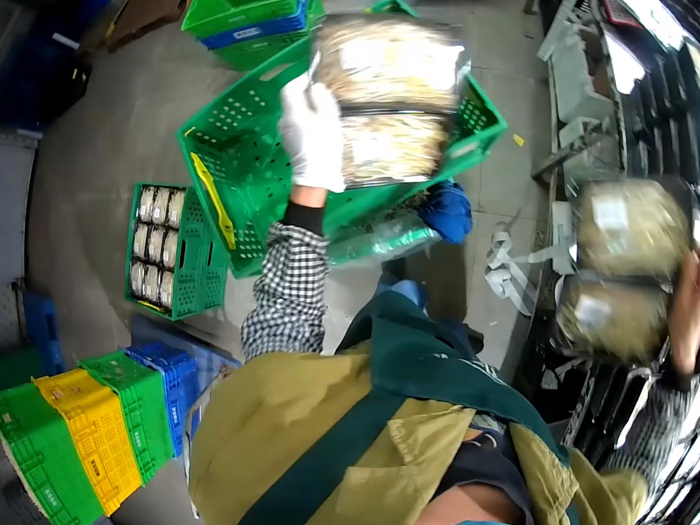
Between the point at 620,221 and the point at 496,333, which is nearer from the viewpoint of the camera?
the point at 620,221

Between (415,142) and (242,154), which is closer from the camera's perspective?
(415,142)

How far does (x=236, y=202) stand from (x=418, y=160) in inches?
20.46

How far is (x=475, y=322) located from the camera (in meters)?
1.357

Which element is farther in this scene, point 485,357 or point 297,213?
point 485,357

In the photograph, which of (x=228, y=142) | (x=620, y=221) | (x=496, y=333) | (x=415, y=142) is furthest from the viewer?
(x=496, y=333)

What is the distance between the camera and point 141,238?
124.6cm

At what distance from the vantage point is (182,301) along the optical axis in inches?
49.13

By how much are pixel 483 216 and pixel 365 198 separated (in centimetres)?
97.1

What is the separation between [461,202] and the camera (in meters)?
0.800

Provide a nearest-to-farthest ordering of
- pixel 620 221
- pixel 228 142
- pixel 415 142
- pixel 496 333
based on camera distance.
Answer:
1. pixel 620 221
2. pixel 415 142
3. pixel 228 142
4. pixel 496 333

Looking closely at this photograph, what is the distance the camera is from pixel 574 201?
0.288 meters

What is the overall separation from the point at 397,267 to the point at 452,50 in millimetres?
1143

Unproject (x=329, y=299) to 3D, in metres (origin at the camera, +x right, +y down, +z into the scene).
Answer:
(-0.102, 0.178, 1.502)

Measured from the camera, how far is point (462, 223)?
2.670ft

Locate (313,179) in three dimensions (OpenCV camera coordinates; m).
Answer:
(-0.040, -0.091, 0.328)

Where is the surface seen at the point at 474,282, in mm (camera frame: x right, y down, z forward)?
(576, 91, 1347)

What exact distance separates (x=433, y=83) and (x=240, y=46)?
1.489 metres

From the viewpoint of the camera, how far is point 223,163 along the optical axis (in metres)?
0.782

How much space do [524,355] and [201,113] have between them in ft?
4.450

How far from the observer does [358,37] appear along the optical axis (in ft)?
0.922

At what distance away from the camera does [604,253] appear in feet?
0.875

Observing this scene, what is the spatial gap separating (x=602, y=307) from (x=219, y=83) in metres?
2.171
